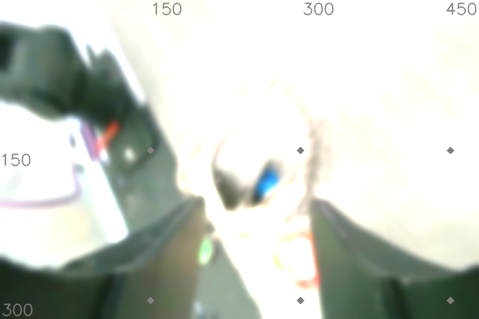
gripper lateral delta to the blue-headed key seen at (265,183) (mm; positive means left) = -6
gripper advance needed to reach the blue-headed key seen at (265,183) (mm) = 110
